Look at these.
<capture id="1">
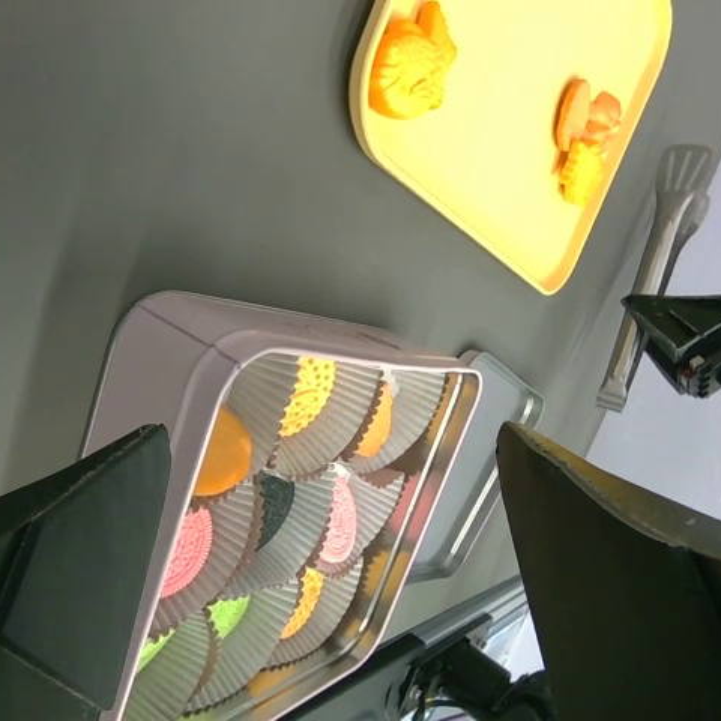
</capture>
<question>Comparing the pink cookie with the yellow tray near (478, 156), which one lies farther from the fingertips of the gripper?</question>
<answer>The yellow tray.</answer>
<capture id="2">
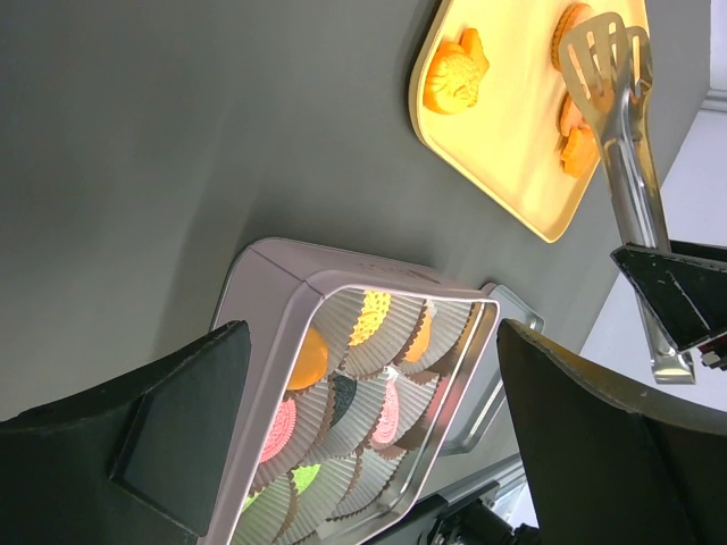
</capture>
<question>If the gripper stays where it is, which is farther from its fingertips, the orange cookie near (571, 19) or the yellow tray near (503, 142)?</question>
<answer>The orange cookie.</answer>
